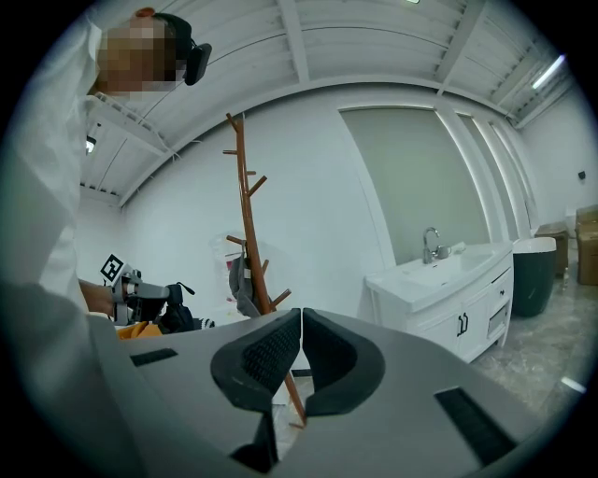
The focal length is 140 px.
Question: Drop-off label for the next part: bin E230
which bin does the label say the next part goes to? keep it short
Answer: bin E230

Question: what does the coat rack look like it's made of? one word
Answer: Wood

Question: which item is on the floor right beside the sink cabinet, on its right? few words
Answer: a dark green bin with a white top

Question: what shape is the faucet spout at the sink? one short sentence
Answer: It is a curved, hook-like arch.

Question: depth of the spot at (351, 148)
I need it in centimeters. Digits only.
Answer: 105.9

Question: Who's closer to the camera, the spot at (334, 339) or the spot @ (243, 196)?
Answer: spot at (334, 339)

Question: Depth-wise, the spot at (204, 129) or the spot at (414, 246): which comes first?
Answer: spot at (414, 246)

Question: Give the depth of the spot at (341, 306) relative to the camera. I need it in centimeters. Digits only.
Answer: 97.2

